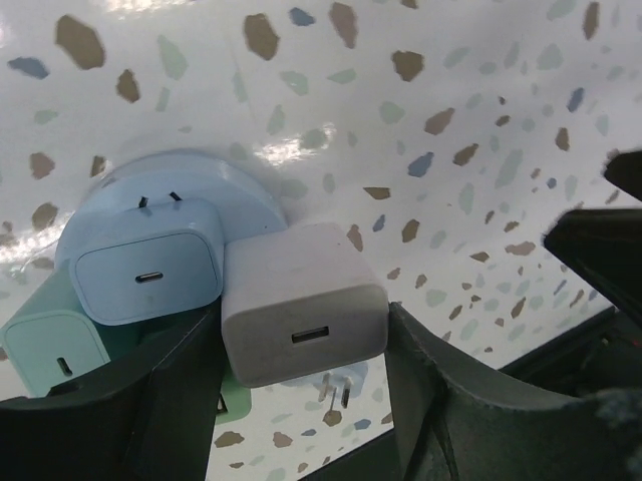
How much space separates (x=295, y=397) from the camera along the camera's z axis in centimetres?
27.2

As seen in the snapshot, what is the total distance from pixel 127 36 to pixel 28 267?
0.110 metres

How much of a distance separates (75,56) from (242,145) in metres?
0.073

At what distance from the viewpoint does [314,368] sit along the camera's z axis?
127mm

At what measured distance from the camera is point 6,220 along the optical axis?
0.538 ft

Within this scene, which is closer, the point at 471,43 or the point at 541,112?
the point at 471,43

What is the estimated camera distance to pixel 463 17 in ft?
0.664

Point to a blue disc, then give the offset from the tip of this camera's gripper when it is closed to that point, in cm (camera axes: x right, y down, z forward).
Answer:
[201,180], offset (-4.2, -4.9, 0.7)

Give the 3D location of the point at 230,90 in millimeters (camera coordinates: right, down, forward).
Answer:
(-44, -69, 176)

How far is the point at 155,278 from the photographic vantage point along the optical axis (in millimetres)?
124

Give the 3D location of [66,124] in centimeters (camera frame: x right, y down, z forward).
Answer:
(-10.7, -4.9, 15.8)

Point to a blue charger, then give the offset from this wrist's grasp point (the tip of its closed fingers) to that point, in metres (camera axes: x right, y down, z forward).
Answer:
[145,272], offset (-0.049, -0.015, -0.026)

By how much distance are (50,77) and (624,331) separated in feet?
1.654

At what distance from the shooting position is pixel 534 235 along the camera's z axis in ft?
0.969

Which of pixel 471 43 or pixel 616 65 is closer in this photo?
pixel 471 43

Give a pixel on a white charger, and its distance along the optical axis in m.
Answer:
[301,301], 0.119 m

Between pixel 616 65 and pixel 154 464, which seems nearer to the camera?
pixel 154 464

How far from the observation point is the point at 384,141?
0.707 feet

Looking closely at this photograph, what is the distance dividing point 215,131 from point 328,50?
66 mm

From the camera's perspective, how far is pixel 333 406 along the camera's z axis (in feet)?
0.956
